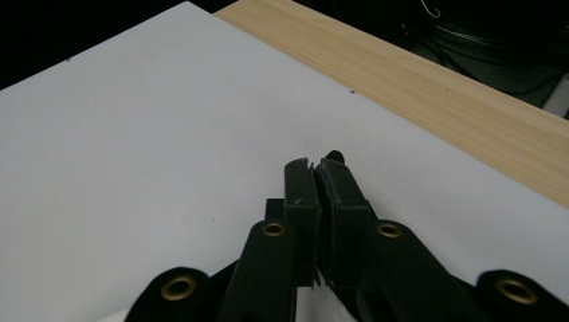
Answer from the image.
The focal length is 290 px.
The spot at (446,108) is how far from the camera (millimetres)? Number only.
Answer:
222
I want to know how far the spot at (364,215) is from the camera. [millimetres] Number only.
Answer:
75
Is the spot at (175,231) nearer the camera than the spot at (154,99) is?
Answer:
yes
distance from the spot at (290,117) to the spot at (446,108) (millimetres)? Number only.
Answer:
124
